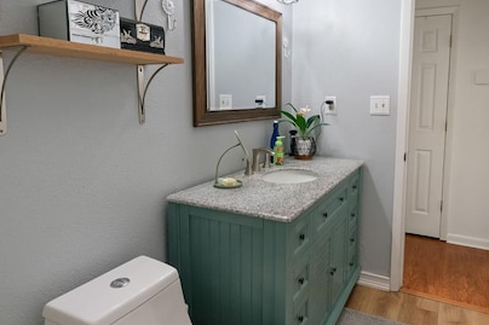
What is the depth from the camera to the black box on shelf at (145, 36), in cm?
111.4
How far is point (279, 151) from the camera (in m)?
2.04
